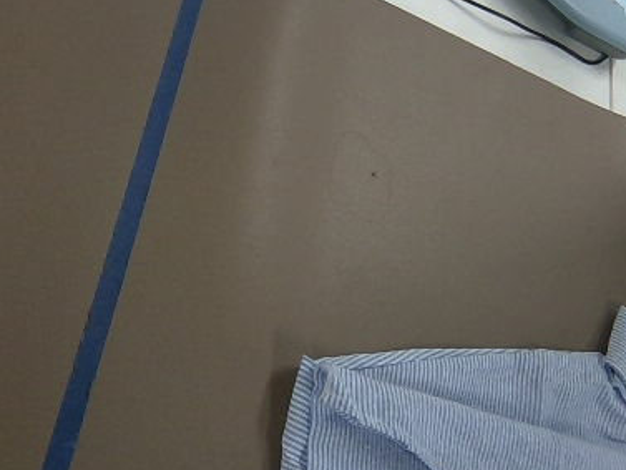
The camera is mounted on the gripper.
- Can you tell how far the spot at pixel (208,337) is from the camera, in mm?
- I'd say 347 millimeters.
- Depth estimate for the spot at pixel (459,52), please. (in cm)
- That's 47.6 centimeters.
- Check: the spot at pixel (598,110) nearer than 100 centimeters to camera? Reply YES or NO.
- YES.
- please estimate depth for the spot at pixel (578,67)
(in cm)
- It's 69.6 centimeters away.
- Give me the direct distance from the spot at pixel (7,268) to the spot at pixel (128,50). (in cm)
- Straight line: 12.2 centimeters.
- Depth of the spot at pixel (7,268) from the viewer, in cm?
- I'd estimate 31.4 centimeters.
